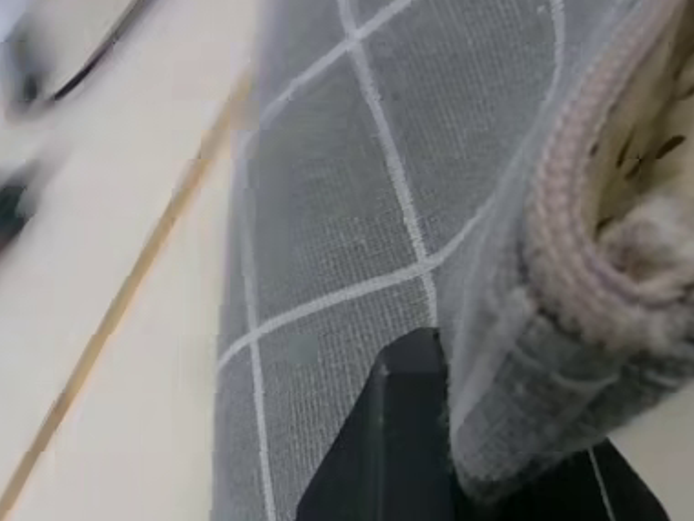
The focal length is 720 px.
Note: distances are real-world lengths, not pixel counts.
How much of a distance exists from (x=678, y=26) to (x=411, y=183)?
0.055 metres

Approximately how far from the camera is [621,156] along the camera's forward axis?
61 millimetres

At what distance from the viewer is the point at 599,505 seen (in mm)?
60

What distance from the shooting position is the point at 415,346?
0.273 ft

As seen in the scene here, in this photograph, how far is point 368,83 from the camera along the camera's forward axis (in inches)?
5.09

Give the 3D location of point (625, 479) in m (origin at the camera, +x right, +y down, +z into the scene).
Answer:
(0.025, 0.020, 0.063)

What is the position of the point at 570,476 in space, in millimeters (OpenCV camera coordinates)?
(20, 20, 63)

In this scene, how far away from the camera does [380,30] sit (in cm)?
12.8

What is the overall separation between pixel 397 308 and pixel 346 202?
0.92 inches

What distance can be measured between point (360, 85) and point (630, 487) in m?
0.089

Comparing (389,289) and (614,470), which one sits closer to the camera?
(614,470)

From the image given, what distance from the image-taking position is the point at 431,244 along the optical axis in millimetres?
109

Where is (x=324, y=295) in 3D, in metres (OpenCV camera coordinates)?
(-0.004, 0.006, 0.124)

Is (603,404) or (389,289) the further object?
(389,289)

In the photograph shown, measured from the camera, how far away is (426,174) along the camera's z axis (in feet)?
0.371

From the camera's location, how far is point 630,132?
0.202 feet

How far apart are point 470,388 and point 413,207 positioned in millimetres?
55

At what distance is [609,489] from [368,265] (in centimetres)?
6.2

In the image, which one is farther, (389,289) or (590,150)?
(389,289)

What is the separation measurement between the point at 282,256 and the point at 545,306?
0.089 metres

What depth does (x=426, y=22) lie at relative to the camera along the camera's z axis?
0.388 feet
